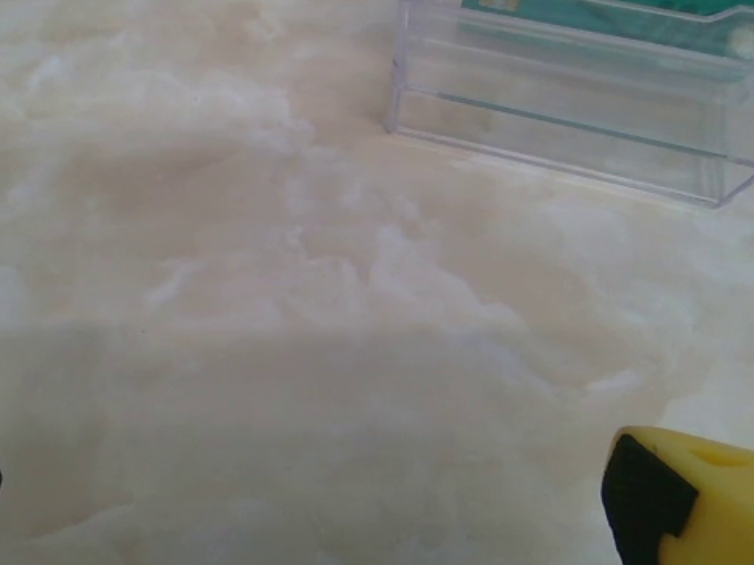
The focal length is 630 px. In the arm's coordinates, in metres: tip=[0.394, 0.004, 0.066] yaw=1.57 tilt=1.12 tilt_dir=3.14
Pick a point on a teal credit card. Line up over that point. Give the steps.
Teal credit card: at (719, 19)
Where the gripper would land: (292, 534)
Offset right in the image ≈ 0.106 m
Offset up in the image ≈ 0.108 m
Image right, in the arm's axes = (cos(yaw), sin(yaw)) = (cos(1.57), sin(1.57)) = (0.001, 1.000)
Image up, in the arm's axes = (-sin(yaw), cos(yaw)) = (-1.000, 0.001)
Move = offset right × image right + offset up × image up = 0.106 × (0.001, 1.000) + 0.108 × (-1.000, 0.001) = (-0.108, 0.106) m
New position = tip + move = (0.394, 0.004) + (-0.108, 0.106) = (0.286, 0.110) m
Distance to move = √((-0.108)² + 0.106²) = 0.151 m
Already lined up (within 0.02 m)? 0.151 ≥ 0.02, so no
